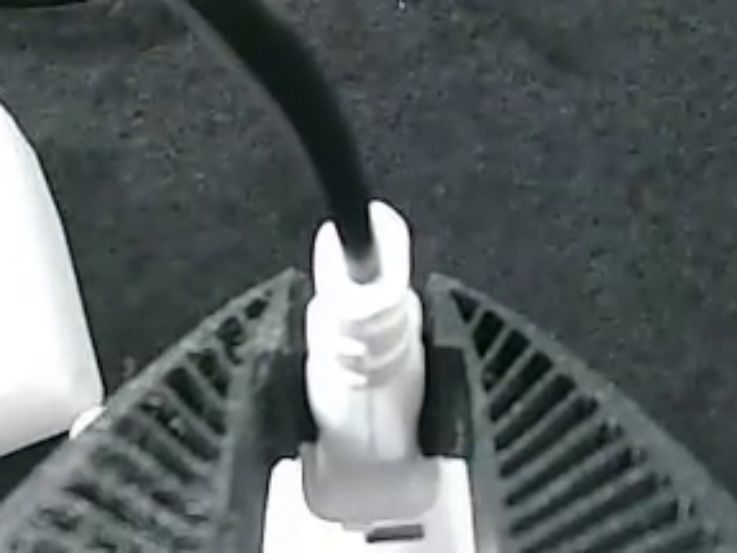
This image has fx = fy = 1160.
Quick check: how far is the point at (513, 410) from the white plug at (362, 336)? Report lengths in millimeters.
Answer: 16 millimeters
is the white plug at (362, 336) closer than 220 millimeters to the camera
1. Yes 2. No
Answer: 1.
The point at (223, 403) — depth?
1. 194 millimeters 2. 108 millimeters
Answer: 2.
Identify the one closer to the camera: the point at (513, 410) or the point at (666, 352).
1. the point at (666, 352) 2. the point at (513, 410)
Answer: 2.
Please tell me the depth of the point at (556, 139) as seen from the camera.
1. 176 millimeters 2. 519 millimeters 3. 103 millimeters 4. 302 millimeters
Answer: 1.
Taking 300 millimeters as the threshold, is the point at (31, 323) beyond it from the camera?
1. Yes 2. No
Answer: 2.
